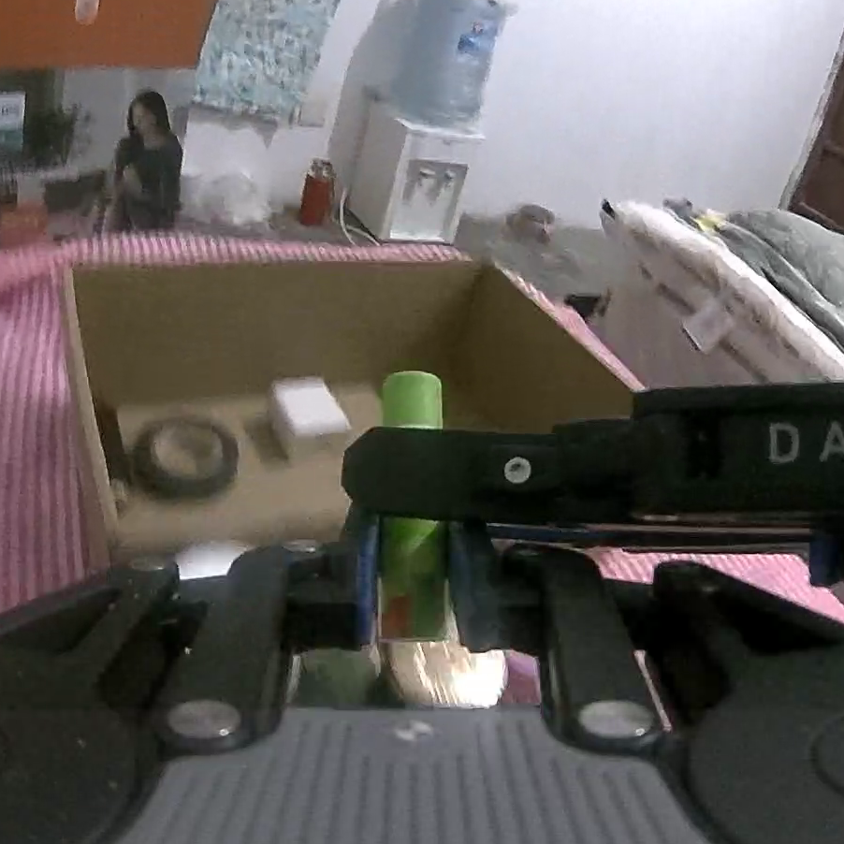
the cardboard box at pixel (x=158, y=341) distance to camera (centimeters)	43.7
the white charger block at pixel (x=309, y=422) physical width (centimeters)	4.8
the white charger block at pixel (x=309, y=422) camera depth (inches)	17.8
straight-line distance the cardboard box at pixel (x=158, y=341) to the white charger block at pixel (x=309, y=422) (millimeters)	113
